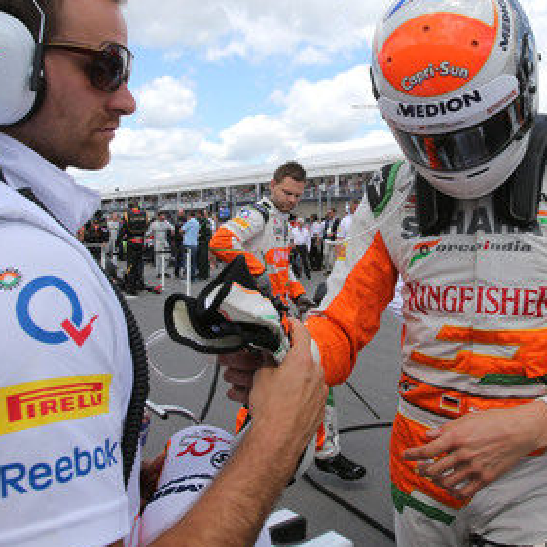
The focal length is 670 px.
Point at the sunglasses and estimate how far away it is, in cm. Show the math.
Position in the image: (102, 63)
Edge pixels: (43, 43), (129, 76)
Apparent span = sqrt((129 - 43)^2 + (76 - 43)^2) = 92 px
Real span: about 11.6 cm
Depth = focal length * real span / apparent span = 670 * 11.6 / 92 = 84.5 cm
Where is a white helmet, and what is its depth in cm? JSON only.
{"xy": [458, 80], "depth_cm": 93.5}
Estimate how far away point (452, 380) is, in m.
1.018
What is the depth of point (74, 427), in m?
0.554
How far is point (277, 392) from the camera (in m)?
0.711
